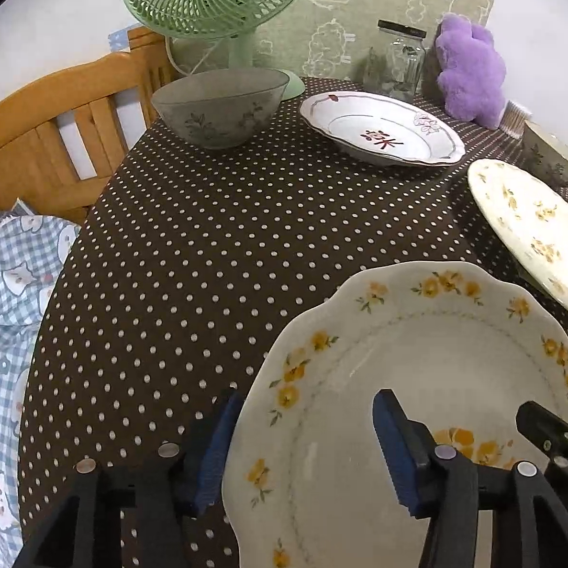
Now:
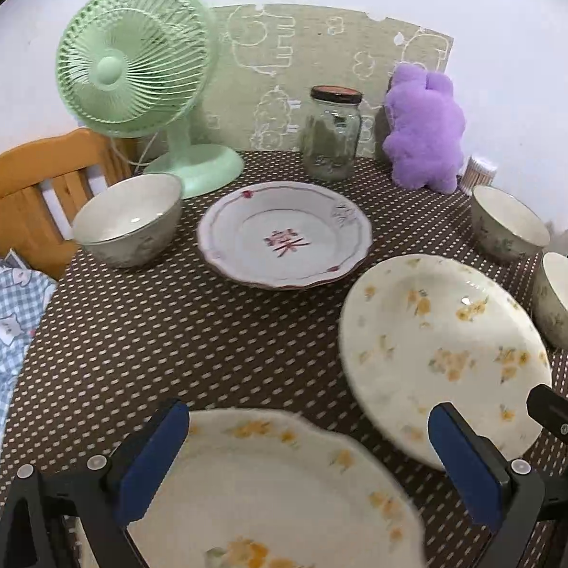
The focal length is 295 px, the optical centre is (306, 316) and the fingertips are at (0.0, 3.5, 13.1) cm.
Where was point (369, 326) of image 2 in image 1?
[493, 200]
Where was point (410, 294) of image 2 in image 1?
[503, 190]
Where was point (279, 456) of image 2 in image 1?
[465, 314]
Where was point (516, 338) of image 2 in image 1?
out of view
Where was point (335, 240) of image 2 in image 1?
[426, 144]
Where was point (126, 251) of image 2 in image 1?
[230, 117]
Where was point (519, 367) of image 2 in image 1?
out of view
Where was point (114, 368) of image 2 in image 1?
[208, 247]
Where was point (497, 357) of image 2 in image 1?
out of view
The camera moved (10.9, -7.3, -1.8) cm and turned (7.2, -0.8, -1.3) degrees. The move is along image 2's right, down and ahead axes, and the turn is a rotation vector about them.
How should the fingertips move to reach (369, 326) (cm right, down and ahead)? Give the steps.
Match in image 1: (493, 200)
Lens distortion: too large to triangulate
Depth by eye ≈ 21.6 cm
Right of the camera = (x - centre x) * depth / focal length = (369 - 306) * 21.6 / 295 = 4.6 cm
Down from the camera = (y - centre y) * depth / focal length = (326 - 316) * 21.6 / 295 = 0.7 cm
Offset = (right, down, depth) - fingertips = (4.6, 0.7, 21.6) - (0.0, 3.5, 13.1) = (4.6, -2.8, 8.5) cm
Between the fingers? no
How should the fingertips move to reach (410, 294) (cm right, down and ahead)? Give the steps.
Match in image 1: (503, 190)
Lens distortion: too large to triangulate
Depth by eye ≈ 25.7 cm
Right of the camera ≈ 9.5 cm
Down from the camera ≈ -2.0 cm
Offset = (right, down, depth) - fingertips = (9.5, -2.0, 25.7) - (0.0, 3.5, 13.1) = (9.5, -5.5, 12.6) cm
Between the fingers? no
